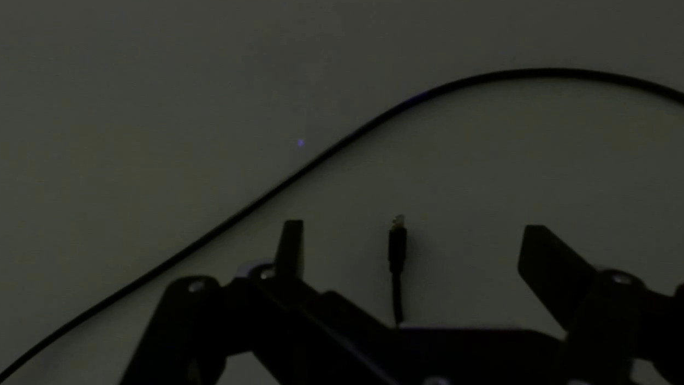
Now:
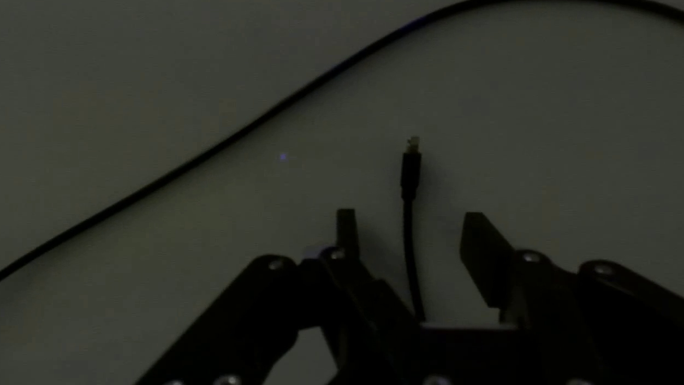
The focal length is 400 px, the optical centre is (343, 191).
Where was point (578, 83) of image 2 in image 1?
[558, 157]
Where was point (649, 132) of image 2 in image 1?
[630, 200]
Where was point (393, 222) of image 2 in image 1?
[384, 294]
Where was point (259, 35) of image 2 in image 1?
[250, 129]
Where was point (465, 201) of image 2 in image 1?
[452, 272]
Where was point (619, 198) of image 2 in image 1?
[602, 264]
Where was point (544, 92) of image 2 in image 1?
[524, 167]
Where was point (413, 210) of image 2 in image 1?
[403, 282]
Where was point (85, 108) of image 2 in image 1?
[96, 203]
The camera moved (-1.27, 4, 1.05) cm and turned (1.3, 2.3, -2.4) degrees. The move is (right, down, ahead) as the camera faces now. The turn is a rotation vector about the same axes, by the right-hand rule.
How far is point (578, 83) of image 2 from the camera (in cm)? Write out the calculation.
Same point in image 1: (558, 157)
Lens distortion: small
Without the rotation = (558, 157) rotated by (-1.3, -2.3, 2.4) degrees = (538, 175)
Parallax in y = 175 − 83 = 92 px
Pixels from centre = 175 − 191 = -16 px
Depth = (focal length × move down − pixels from centre × move ahead) ÷ parallax = (400 × 4 − (-16) × 1.05) ÷ 92 = (1600 − (-16.8)) ÷ 92 = 1616.8 ÷ 92 = 17.6 cm
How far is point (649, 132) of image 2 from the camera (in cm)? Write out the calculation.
Same point in image 1: (630, 200)
Lens distortion: small
Without the rotation = (630, 200) rotated by (-1.3, -2.3, 2.4) degrees = (606, 220)
Parallax in y = 220 − 132 = 88 px
Pixels from centre = 220 − 191 = 29 px
Depth = (focal length × move down − pixels from centre × move ahead) ÷ parallax = (400 × 4 − 29 × 1.05) ÷ 88 = (1600 − 30.45) ÷ 88 = 1569.55 ÷ 88 = 17.8 cm
